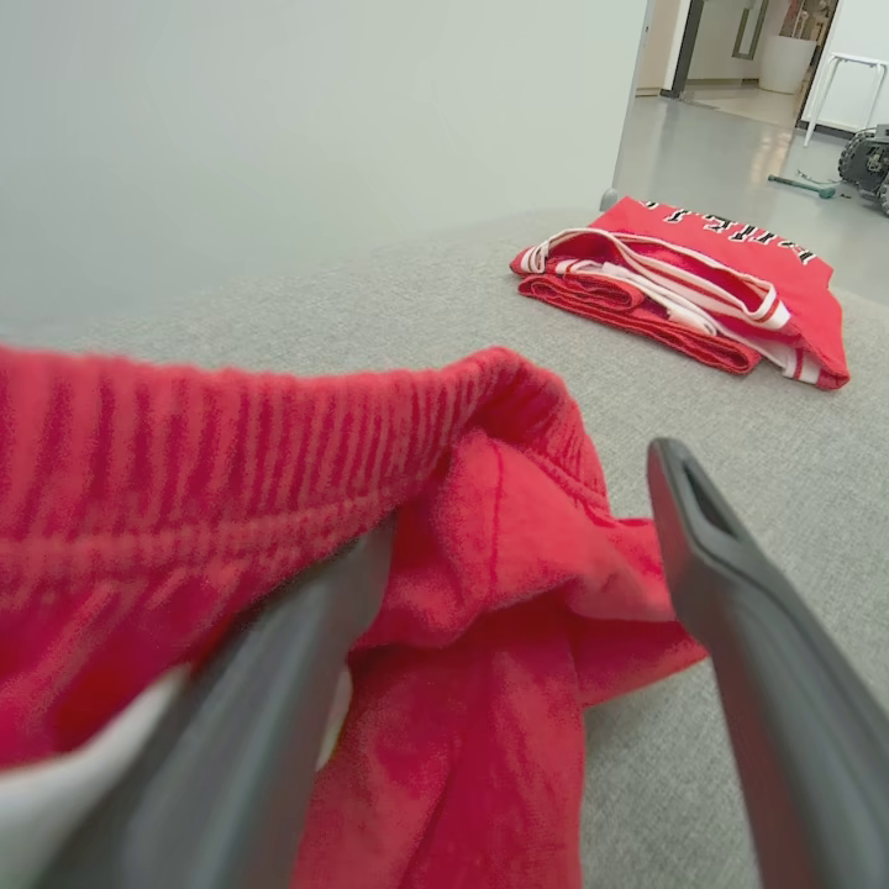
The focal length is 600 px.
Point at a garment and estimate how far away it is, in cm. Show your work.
Pixel: (673, 273)
Edge pixels: (563, 231), (841, 336)
Apparent span = sqrt((841 - 563)**2 + (336 - 231)**2) = 297 px
Physical span ~ 17.0 cm
Distance = focal length * physical span / apparent span = 600 * 17.0 / 297 = 34.3 cm
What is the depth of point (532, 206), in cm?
96.1
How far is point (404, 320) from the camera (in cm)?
32.4
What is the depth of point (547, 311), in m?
0.351
